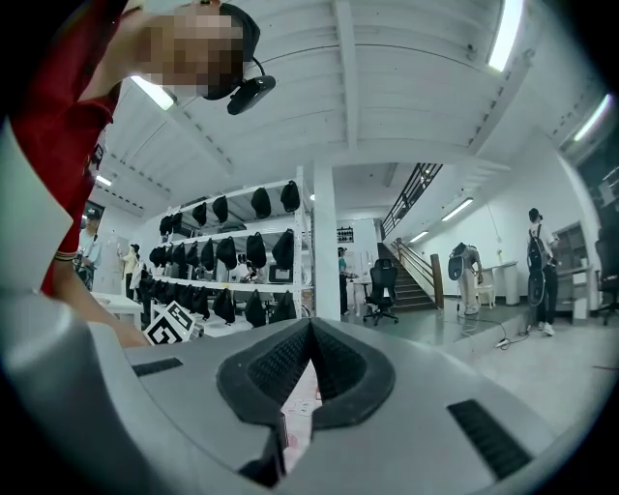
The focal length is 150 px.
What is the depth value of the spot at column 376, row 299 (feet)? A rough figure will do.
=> About 8 feet
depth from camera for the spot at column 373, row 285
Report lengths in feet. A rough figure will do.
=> About 8 feet
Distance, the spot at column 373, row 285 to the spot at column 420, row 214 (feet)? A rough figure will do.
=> About 10 feet
